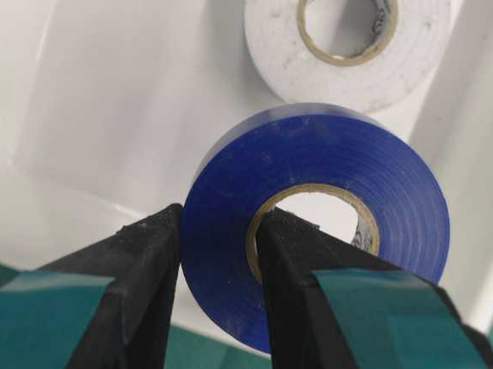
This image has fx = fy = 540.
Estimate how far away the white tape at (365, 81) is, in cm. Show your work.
Real size ≈ 7.2 cm
Edges: (252, 56), (440, 56)
Size in the image = 440 - 252 = 188 px
Distance = focal length * real size / size in the image = 540 * 7.2 / 188 = 20.7 cm
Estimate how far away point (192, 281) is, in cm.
13.7
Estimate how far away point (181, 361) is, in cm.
24.7
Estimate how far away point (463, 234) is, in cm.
20.7
